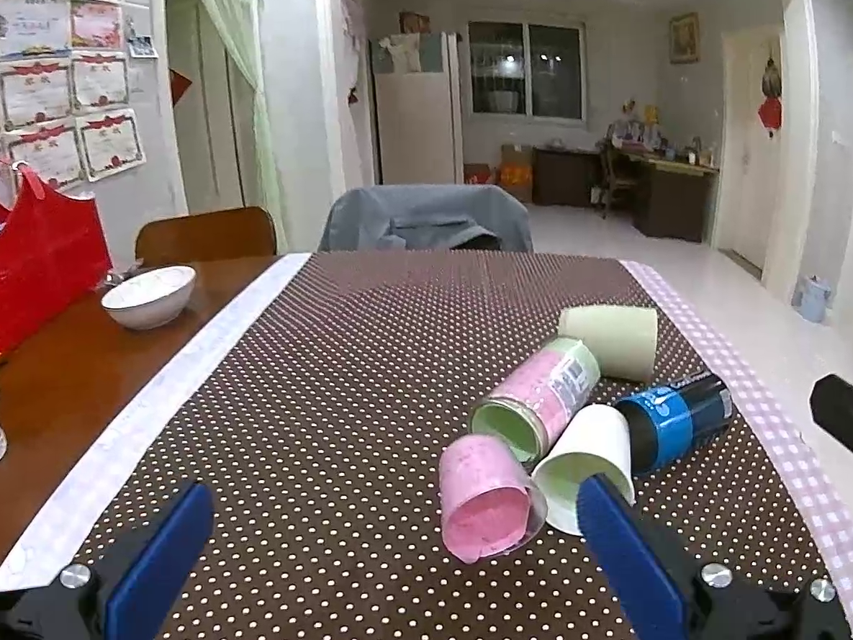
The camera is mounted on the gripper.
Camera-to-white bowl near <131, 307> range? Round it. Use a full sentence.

The scene depth at the white bowl near <131, 307> is 0.59 m.

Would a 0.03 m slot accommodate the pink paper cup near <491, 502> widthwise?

No

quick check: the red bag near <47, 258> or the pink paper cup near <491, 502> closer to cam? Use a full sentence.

Of the red bag near <47, 258> and the pink paper cup near <491, 502>, the camera is closer to the pink paper cup.

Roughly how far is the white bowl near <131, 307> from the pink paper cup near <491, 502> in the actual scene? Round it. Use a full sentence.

The estimated distance from the pink paper cup near <491, 502> to the white bowl near <131, 307> is 0.59 m.

